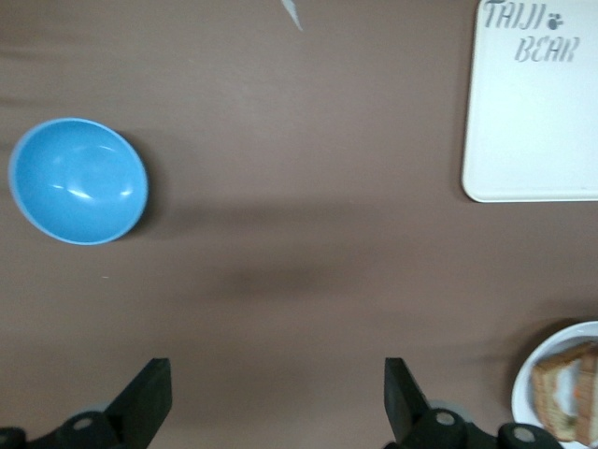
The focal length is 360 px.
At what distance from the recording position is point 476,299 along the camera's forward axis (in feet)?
1.718

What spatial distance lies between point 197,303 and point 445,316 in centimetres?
35.1

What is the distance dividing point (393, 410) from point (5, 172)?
49.7 cm

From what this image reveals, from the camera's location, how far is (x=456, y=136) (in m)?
0.468

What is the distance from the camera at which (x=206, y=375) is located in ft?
1.654

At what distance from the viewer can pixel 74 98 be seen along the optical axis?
0.412 metres

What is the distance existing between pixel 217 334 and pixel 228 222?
0.515ft

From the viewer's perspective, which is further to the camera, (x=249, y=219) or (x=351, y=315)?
(x=351, y=315)

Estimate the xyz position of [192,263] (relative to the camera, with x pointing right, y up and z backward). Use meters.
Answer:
(-0.141, -0.045, -0.468)

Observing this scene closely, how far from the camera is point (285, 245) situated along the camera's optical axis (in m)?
0.476

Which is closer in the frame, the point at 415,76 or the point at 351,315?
the point at 415,76

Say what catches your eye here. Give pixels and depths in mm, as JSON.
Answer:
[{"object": "blue bowl", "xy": [78, 179], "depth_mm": 419}]

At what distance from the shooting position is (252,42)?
0.419 metres

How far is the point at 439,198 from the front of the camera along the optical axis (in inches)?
19.07

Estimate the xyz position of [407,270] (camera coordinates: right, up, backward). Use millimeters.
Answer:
(147, -58, -502)

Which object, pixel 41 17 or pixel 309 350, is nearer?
pixel 41 17

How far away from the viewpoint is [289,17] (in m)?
0.418

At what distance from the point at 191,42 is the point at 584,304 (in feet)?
2.168
